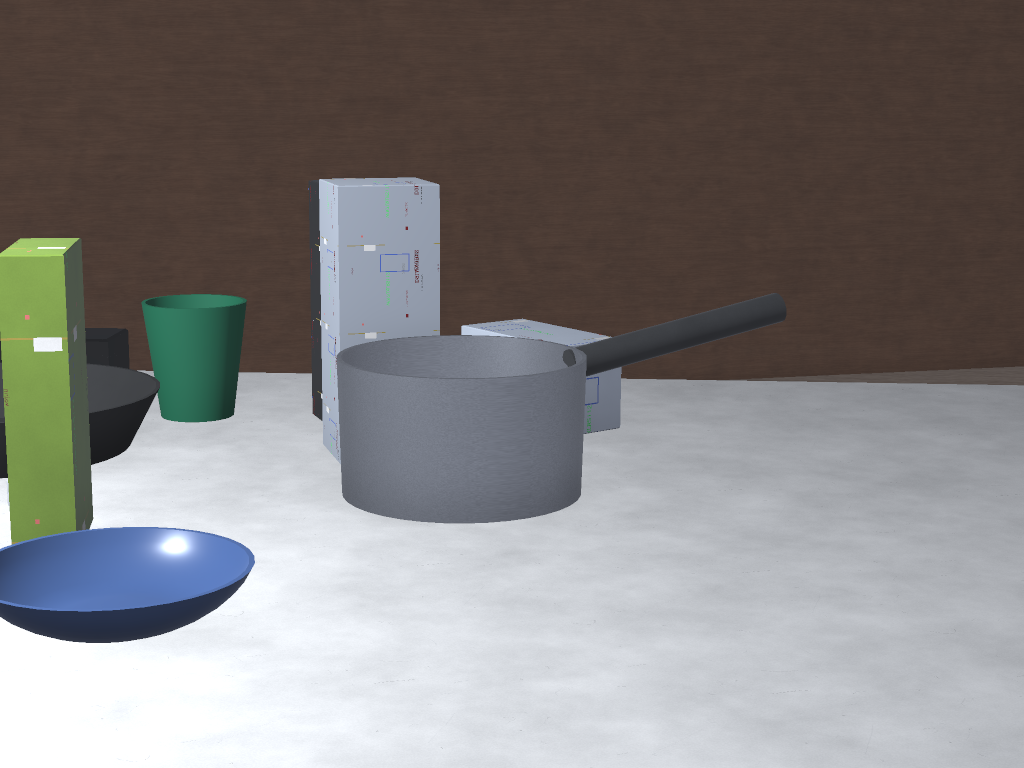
Q1. what depth is the cup seen at (195, 353) at
A1. Seen from the camera, the cup seen at (195, 353) lies at a depth of 135.0 cm.

Q2. For this image, determine the depth of the bowl seen at (118, 581).
A2. The range from the camera to the bowl seen at (118, 581) is 93.1 cm.

Q3. Is the distance from the camera to the spot at pixel (204, 581) greater than the distance to the pot seen at (489, 422)?
A3. no

Q4. I'd like to know the distance between the pot seen at (489, 422) and the cup seen at (195, 353).
A4. The Euclidean distance from the pot seen at (489, 422) to the cup seen at (195, 353) measures 37.6 cm.

Q5. Give me the direct distance from the bowl seen at (118, 581) to the box seen at (45, 387).
A5. distance from the bowl seen at (118, 581) to the box seen at (45, 387) is roughly 12.5 cm

Q6. Give me the range from the camera to the box seen at (45, 387).
A6. From where the picture was taken, the box seen at (45, 387) is about 96.9 cm away.

Q7. Need depth of the spot at pixel (277, 383) from the camera.
A7. The spot at pixel (277, 383) sits 153.3 cm from the camera.

